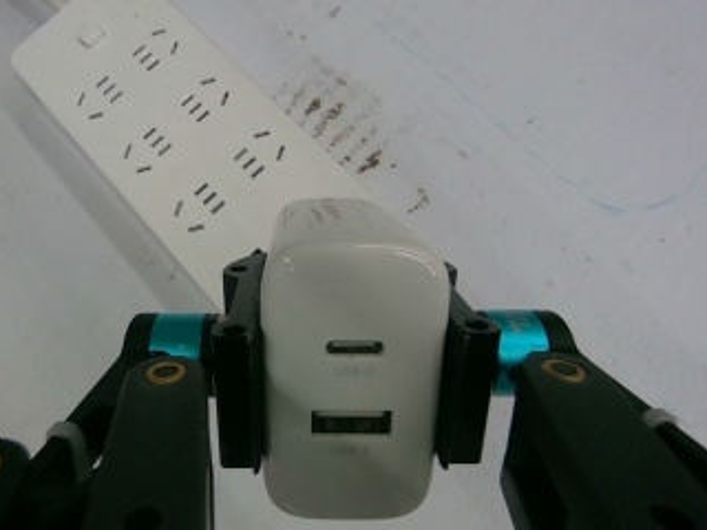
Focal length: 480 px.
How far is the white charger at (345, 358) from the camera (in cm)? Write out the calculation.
Actual size ≈ 2.9 cm
Opposite edges: (266, 358), (440, 358)
Apparent size = 440 - 266 = 174 px
Distance from the camera = focal length × actual size / apparent size = 480 × 2.9 / 174 = 8.0 cm
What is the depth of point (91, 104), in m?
0.248
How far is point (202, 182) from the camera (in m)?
0.231
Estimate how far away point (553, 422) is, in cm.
6.0
